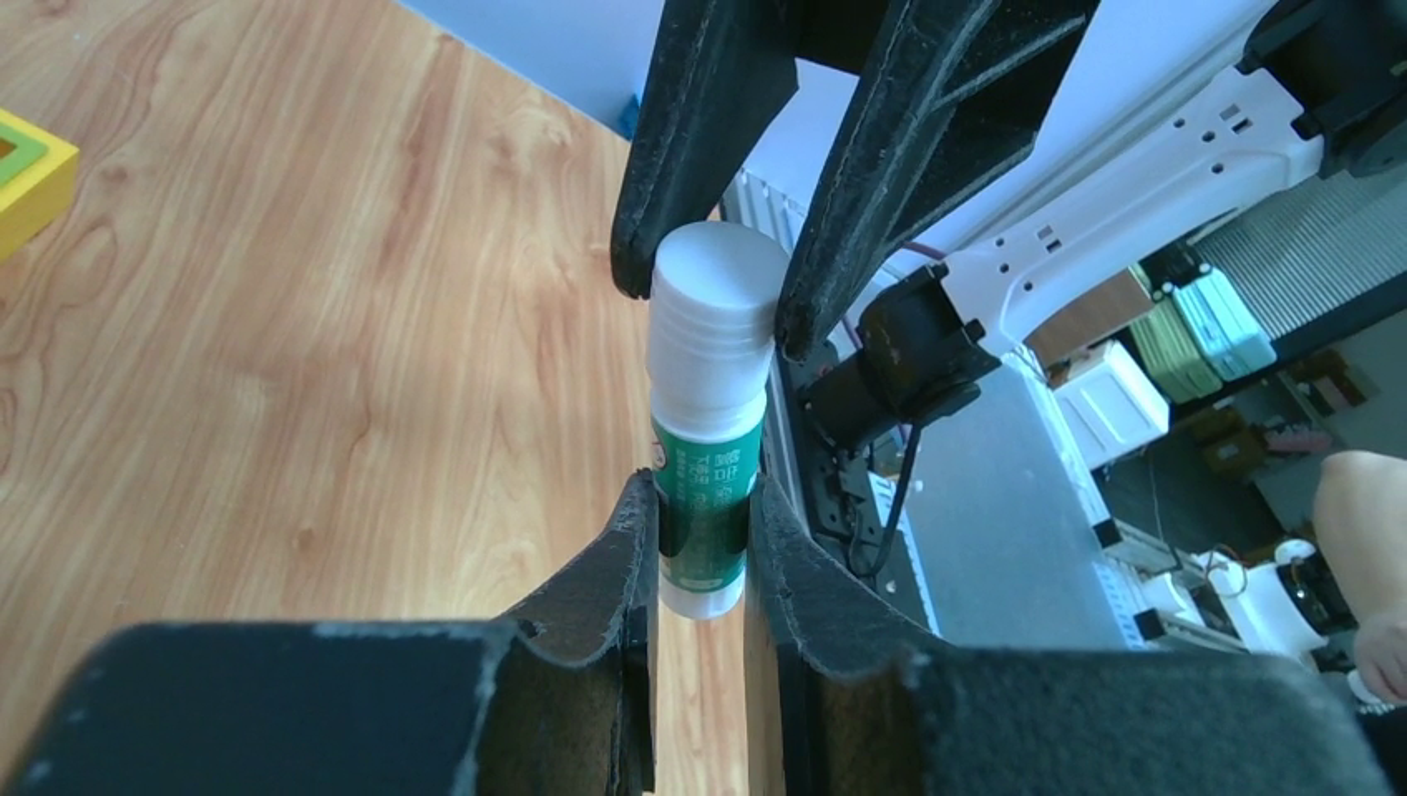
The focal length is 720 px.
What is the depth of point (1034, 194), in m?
0.79
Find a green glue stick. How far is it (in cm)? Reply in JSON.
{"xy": [720, 264], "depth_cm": 9.8}
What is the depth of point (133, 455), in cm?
25.6
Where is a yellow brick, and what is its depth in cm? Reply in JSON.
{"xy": [37, 191], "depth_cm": 25.6}
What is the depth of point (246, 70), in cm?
38.4
